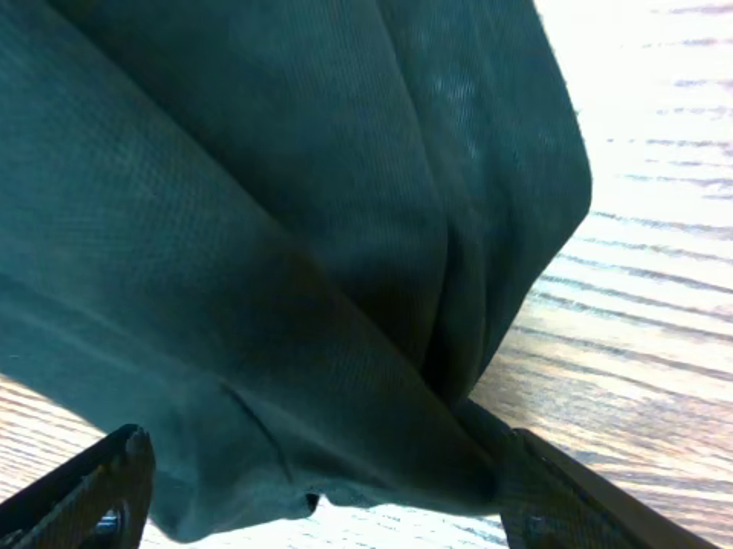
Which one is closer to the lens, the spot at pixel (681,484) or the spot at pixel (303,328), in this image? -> spot at pixel (303,328)
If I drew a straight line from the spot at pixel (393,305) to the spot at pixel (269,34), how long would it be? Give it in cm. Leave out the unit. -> 8.1
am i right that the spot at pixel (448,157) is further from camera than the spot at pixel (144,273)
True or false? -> true
